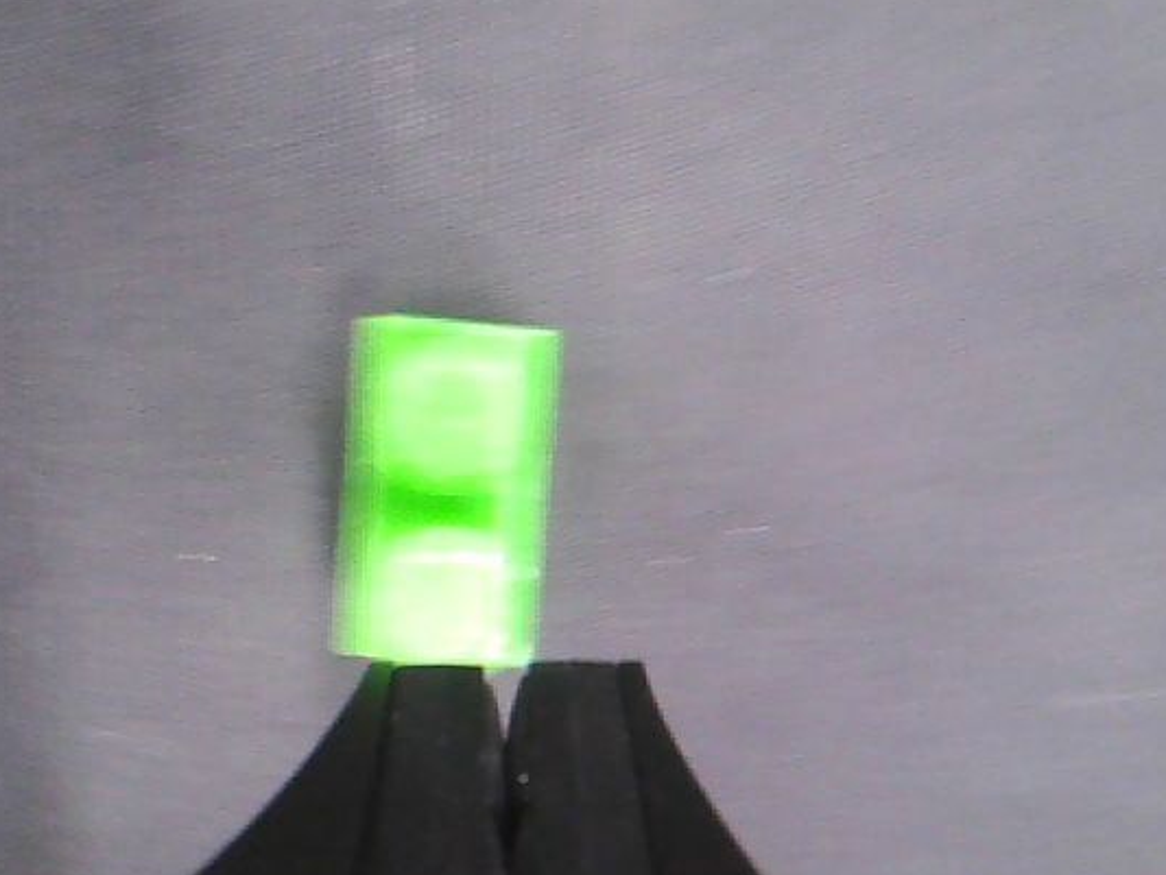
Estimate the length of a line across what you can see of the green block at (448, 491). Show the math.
Physical size ≈ 4.2 cm
Edge pixels: (345, 484), (547, 499)
Apparent size = √((547 − 345)² + (499 − 484)²) = 203 px
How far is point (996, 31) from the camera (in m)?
0.218
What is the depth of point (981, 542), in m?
0.232
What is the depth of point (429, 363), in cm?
17.0
